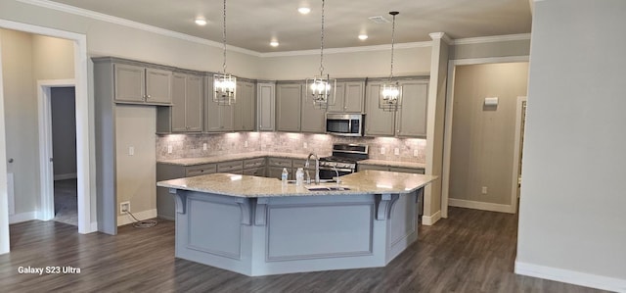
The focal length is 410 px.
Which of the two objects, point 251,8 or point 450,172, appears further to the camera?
point 450,172

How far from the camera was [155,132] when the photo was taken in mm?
6461

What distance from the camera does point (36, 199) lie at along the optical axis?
629 cm

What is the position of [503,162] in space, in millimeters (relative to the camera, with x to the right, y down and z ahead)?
(3491, 287, 7516)

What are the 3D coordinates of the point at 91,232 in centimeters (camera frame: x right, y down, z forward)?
(-304, 118, 563)

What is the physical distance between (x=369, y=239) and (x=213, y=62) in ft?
15.3

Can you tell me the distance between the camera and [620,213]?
399 cm

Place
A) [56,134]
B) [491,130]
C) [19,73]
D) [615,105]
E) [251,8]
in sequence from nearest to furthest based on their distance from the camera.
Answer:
1. [615,105]
2. [251,8]
3. [19,73]
4. [491,130]
5. [56,134]

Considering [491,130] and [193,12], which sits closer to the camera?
[193,12]

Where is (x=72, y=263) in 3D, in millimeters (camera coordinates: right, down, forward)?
(-2631, 1275, 4488)

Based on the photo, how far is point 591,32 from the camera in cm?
402

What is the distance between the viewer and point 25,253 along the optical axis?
4.76m

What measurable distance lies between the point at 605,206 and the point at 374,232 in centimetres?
229

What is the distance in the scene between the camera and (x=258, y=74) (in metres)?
8.66

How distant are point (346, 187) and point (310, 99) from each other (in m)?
3.91

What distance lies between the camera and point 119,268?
14.4 ft

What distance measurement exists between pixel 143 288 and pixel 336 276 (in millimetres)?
1886

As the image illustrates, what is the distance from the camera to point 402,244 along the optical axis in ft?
16.7

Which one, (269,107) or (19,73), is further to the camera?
(269,107)

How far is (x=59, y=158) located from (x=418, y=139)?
898cm

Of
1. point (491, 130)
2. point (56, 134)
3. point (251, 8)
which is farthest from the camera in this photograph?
point (56, 134)

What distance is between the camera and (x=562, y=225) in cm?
422

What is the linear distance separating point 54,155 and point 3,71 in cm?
507
